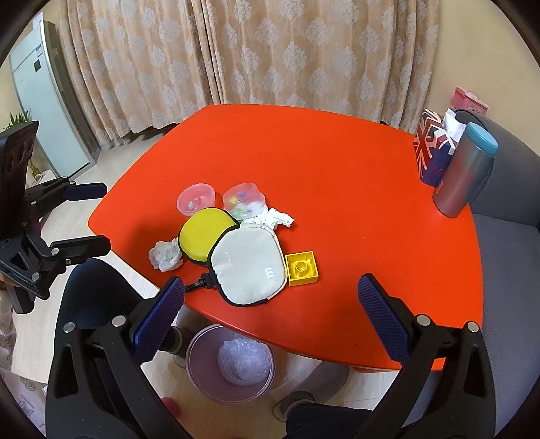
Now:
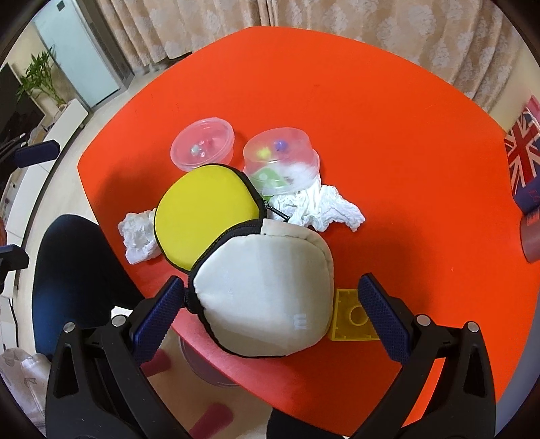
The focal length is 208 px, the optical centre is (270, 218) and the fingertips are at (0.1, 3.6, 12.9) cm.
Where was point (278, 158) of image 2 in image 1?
[242, 201]
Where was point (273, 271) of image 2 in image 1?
[250, 246]
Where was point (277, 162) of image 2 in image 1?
[241, 203]
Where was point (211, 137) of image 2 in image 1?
[199, 196]
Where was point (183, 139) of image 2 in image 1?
[182, 198]
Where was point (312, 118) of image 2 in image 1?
[258, 174]
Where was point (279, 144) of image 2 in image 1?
[241, 193]
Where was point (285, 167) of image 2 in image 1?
[246, 205]
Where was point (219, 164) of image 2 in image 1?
[211, 207]
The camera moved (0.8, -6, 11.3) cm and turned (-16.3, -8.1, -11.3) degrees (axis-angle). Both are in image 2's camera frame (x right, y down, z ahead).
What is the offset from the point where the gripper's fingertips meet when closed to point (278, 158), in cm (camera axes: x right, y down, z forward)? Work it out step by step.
Same point in image 1: (242, 201)
Lens distortion: small
Without the rotation = (242, 201) rotated by (16.3, 8.1, 11.3) degrees = (281, 136)
Parallax in y = 136 - 158 = -22 px
Pixels from centre = 136 - 218 = -82 px
Depth = (focal length * move down - pixels from centre * move ahead) / parallax = (208 * (-6) - (-82) * 11.3) / (-22) = (-1248 - (-926.6)) / (-22) = -321.4 / (-22) = 14.6 cm
Right of the camera: about 0.6 cm
Down from the camera: about -4.4 cm
Offset = (right, down, depth) - fingertips = (0.6, -4.4, 14.6) - (0.1, 3.6, 12.9) = (0.5, -8.0, 1.7) cm
Between the fingers? no
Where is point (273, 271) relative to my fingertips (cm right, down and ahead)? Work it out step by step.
Same point in image 1: (250, 246)
Lens distortion: small
Without the rotation = (250, 246) rotated by (16.3, 8.1, 11.3) degrees = (280, 185)
Parallax in y = 185 - 271 = -86 px
Pixels from centre = 185 - 218 = -33 px
Depth = (focal length * move down - pixels from centre * move ahead) / parallax = (208 * (-6) - (-33) * 11.3) / (-86) = (-1248 - (-372.9)) / (-86) = -875.1 / (-86) = 10.2 cm
Right of the camera = (x - centre x) * depth / focal length = (273 - 270) * 10.2 / 208 = 0.1 cm
Down from the camera = (y - centre y) * depth / focal length = (271 - 218) * 10.2 / 208 = 2.6 cm
Offset = (right, down, depth) - fingertips = (0.1, 2.6, 10.2) - (0.1, 3.6, 12.9) = (0.0, -1.0, -2.7) cm
Between the fingers? maybe
